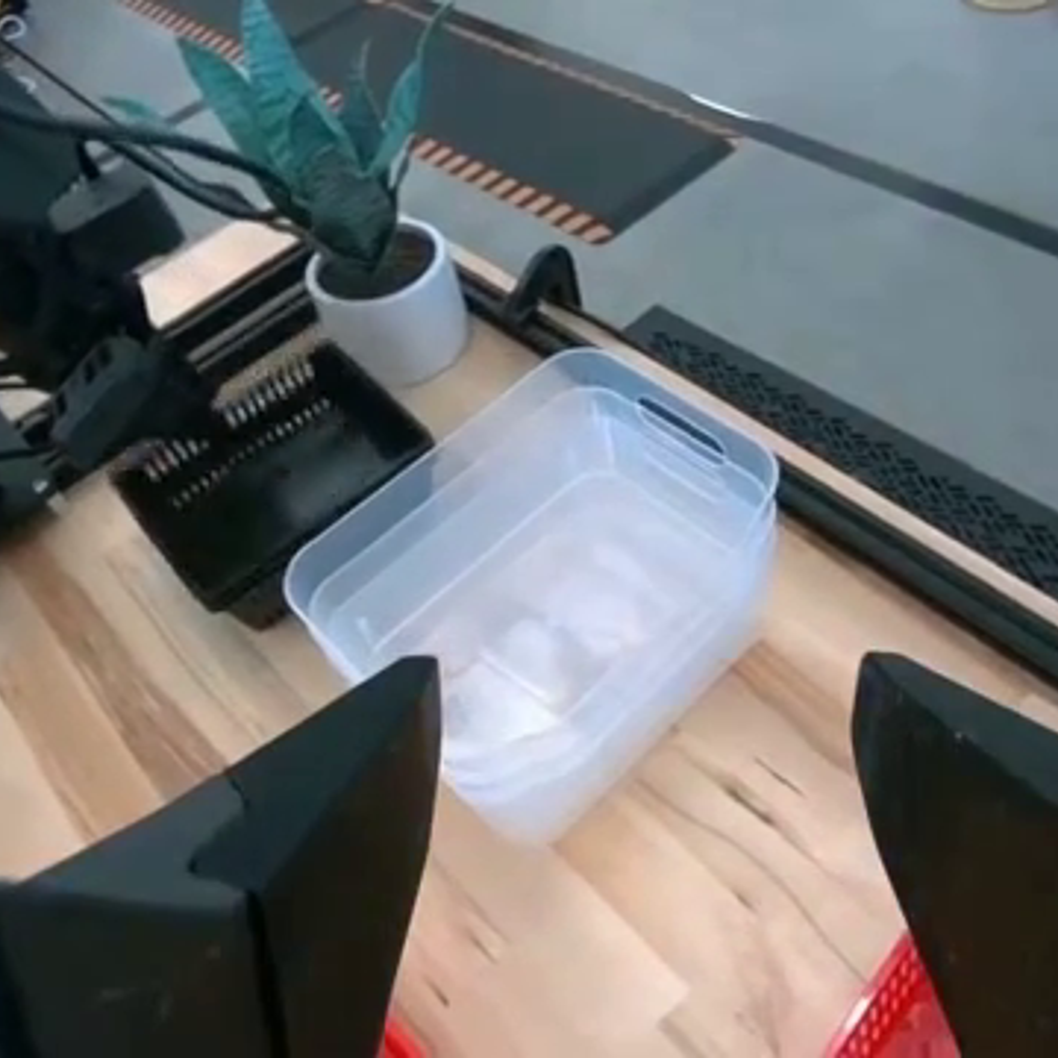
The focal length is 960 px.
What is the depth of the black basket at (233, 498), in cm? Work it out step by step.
Physical size ≈ 17.4 cm
Opposite edges: (174, 569), (367, 376)
Size in pixels = √((367 − 174)² + (569 − 376)²) = 273 px
Depth = focal length × physical size / size in pixels = 960 × 17.4 / 273 = 61.2 cm
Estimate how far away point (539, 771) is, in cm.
41.9
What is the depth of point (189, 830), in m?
0.067
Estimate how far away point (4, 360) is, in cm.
44.7
